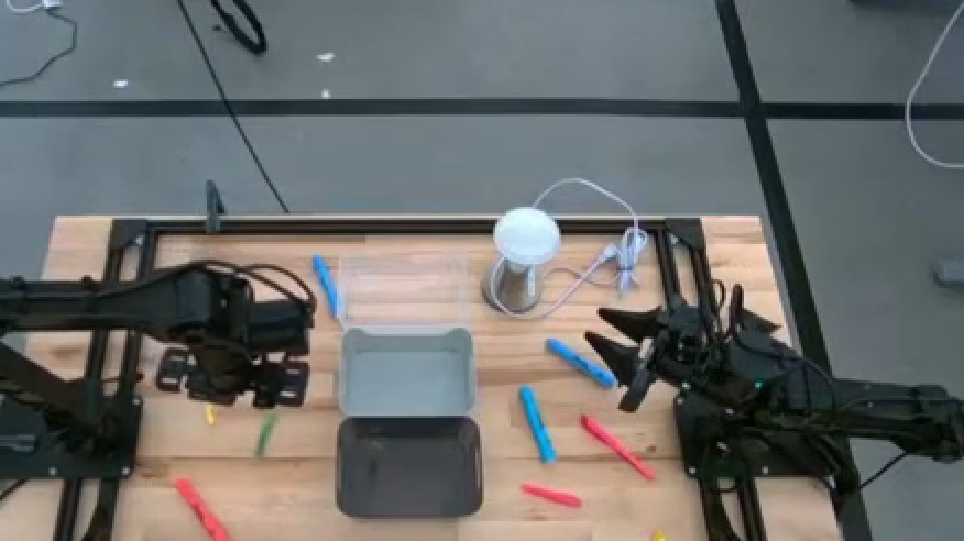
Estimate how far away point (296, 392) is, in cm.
81.6
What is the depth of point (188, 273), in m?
0.687
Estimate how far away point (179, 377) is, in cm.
83.2
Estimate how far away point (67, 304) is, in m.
0.656
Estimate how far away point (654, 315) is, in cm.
90.0
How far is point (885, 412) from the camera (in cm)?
84.2
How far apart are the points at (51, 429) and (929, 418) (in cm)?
108.6
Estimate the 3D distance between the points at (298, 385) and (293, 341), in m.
0.093
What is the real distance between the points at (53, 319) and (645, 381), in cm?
64.2
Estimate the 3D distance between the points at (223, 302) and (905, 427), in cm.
86.6
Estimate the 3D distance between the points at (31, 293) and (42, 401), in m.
0.231
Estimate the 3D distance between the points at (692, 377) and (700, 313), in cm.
8.2
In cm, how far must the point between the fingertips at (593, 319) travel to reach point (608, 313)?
2.5
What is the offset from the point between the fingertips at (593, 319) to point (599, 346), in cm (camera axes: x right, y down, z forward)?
0.1, 3.4, -2.6
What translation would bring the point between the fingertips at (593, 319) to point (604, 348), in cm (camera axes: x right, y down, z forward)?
0.6, 3.7, -3.0
